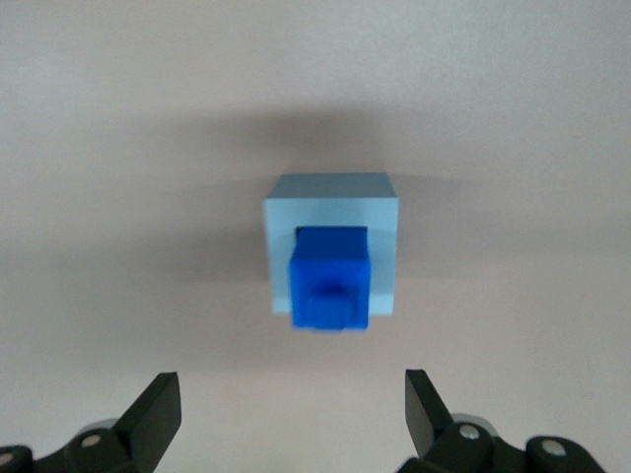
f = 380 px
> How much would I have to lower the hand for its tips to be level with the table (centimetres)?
20.2
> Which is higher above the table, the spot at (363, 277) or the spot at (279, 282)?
spot at (363, 277)
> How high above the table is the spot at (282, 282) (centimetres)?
7.8
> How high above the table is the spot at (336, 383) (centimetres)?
0.0
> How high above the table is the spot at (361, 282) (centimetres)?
13.1
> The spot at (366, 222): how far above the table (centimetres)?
7.7
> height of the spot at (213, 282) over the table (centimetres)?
0.0
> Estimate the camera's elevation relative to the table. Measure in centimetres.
32.6
